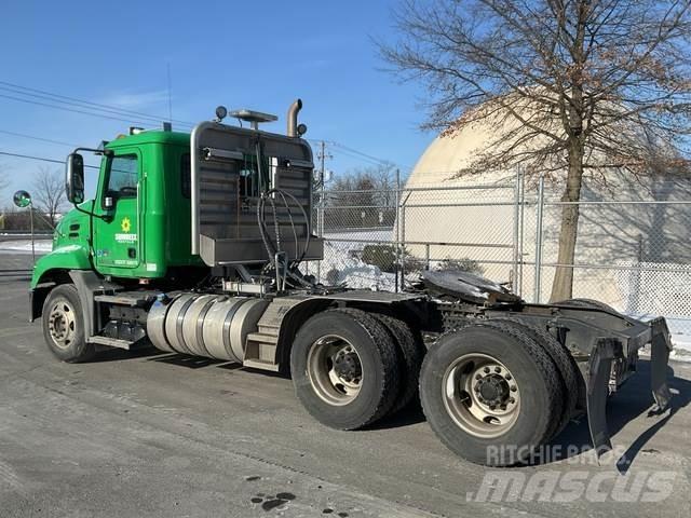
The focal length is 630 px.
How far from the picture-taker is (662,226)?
16781 mm

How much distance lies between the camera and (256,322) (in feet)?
21.2

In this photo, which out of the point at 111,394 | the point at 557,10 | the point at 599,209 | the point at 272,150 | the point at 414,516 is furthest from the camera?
the point at 599,209

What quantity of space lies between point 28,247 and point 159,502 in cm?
3857

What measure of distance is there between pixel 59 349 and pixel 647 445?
22.6 feet

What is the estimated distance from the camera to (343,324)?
5512 millimetres

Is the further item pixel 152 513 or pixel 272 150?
pixel 272 150

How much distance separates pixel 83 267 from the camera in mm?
8055

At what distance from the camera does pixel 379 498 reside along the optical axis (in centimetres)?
408

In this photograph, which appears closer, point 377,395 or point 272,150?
point 377,395

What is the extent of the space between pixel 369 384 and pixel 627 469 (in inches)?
80.6

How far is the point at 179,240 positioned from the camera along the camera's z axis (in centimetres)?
745

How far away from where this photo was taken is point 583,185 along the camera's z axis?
16.2 metres

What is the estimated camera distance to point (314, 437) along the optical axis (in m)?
5.29

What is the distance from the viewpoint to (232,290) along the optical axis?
7188 millimetres

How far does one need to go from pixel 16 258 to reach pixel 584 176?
81.2 feet

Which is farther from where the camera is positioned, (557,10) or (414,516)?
(557,10)

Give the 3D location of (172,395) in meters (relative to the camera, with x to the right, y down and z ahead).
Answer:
(-1.83, 1.44, 6.62)

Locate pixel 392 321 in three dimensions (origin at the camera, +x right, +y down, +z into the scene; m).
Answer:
(0.42, 0.55, 5.59)

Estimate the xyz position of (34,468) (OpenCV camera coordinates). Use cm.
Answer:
(-228, 154, 460)

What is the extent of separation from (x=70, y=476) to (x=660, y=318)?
513 centimetres

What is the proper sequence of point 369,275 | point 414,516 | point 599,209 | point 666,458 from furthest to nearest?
point 599,209, point 369,275, point 666,458, point 414,516

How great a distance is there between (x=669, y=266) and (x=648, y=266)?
38.8 inches
